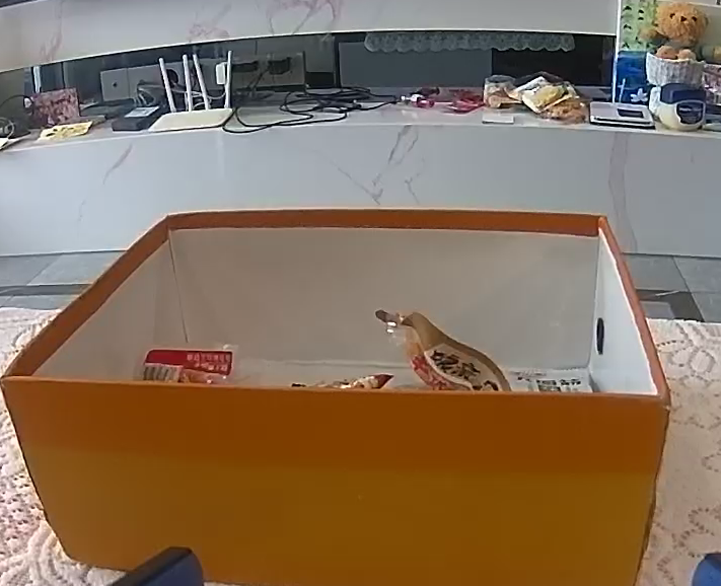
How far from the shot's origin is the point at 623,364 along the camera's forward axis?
38.5 centimetres

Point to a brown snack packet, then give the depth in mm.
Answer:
(455, 359), 378 mm

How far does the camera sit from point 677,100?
5.196 feet

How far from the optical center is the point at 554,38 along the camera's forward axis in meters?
1.807

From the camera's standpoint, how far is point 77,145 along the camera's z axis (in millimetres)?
1813

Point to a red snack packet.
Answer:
(189, 362)

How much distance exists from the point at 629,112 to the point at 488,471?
62.70 inches

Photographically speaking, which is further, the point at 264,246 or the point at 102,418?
the point at 264,246

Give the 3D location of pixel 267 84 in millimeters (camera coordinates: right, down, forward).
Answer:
(-251, -546, 1930)

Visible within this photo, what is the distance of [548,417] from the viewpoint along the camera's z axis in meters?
0.276

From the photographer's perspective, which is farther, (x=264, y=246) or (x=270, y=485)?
(x=264, y=246)

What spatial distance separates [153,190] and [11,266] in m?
0.481

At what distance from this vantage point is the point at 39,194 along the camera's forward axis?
1.883 metres

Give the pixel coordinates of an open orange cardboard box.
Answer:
(351, 474)

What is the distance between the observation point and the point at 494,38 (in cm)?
184.2

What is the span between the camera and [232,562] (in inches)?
13.41

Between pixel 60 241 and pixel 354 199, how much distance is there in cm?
81.5

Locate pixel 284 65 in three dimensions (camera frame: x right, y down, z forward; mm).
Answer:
(-207, -594, 1917)

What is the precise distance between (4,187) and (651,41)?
1703 mm

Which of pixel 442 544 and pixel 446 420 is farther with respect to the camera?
pixel 442 544
